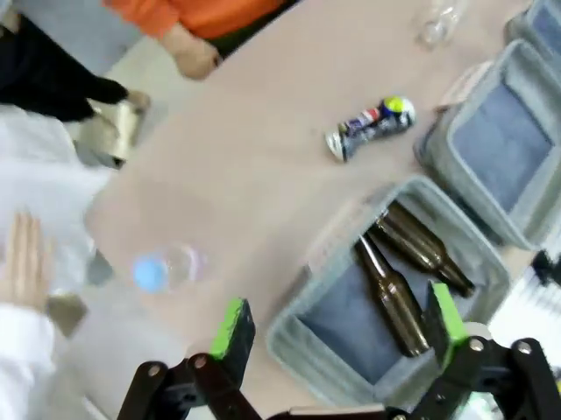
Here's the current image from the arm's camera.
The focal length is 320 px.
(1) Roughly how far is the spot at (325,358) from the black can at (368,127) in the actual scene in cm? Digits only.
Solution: 32.8
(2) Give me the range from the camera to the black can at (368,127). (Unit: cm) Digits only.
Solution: 41.4
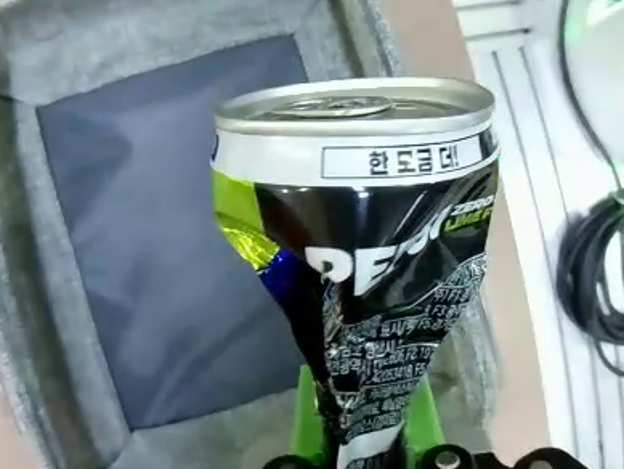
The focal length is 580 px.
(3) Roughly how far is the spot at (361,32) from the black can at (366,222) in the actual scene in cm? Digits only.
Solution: 23.6
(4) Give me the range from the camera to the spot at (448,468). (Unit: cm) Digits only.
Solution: 10.1
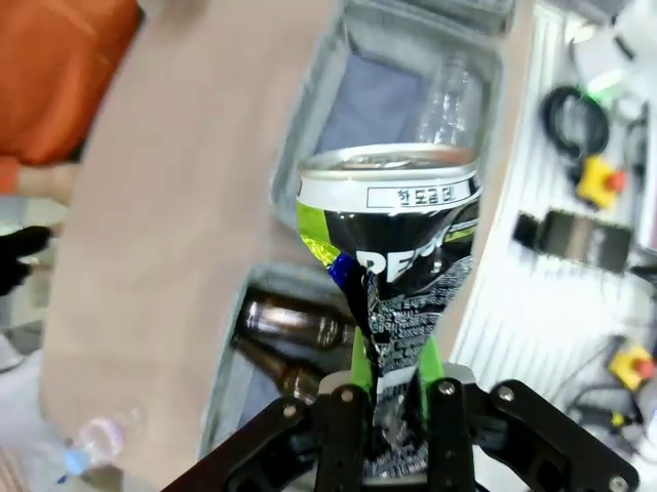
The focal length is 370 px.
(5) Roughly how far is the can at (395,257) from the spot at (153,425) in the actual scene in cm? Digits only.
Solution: 53.8
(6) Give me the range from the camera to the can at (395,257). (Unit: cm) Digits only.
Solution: 8.9
